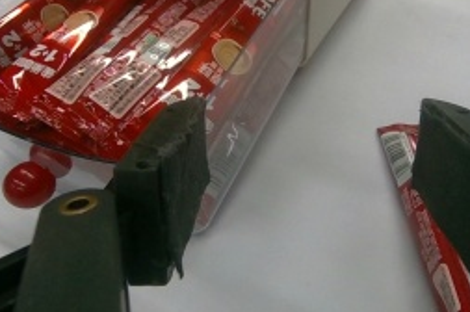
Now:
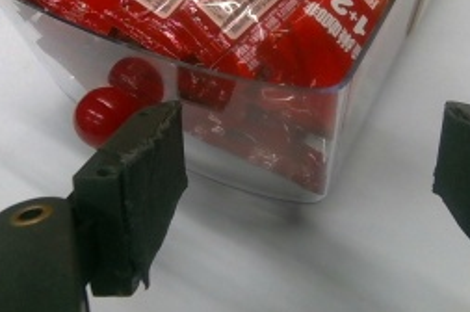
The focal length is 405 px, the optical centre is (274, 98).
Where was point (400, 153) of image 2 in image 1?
[299, 150]
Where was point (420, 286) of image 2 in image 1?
[301, 244]
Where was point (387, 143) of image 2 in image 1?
[290, 144]
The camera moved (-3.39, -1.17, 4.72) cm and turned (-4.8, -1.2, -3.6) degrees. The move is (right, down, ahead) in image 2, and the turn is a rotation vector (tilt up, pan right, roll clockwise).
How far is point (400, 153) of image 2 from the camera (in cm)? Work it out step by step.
Same point in image 1: (299, 150)
Lens distortion: small
With the camera's turn undone = (299, 150) rotated by (4.8, 1.2, 3.6) degrees = (305, 118)
Disparity in x = 305 - 400 = -95 px
Pixels from centre = 305 - 274 = 31 px
Depth = (focal length * move right - pixels from centre * move ahead) / disparity = (405 * (-3.39) - 31 * 4.72) / (-95) = (-1372.95 - 146.32) / (-95) = -1519.27 / (-95) = 16.0 cm
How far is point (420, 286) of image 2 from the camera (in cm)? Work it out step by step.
Same point in image 1: (301, 244)
Lens distortion: small
With the camera's turn undone = (301, 244) rotated by (4.8, 1.2, 3.6) degrees = (301, 209)
Disparity in x = 301 - 420 = -119 px
Pixels from centre = 301 - 274 = 27 px
Depth = (focal length * move right - pixels from centre * move ahead) / disparity = (405 * (-3.39) - 27 * 4.72) / (-119) = (-1372.95 - 127.44) / (-119) = -1500.39 / (-119) = 12.6 cm
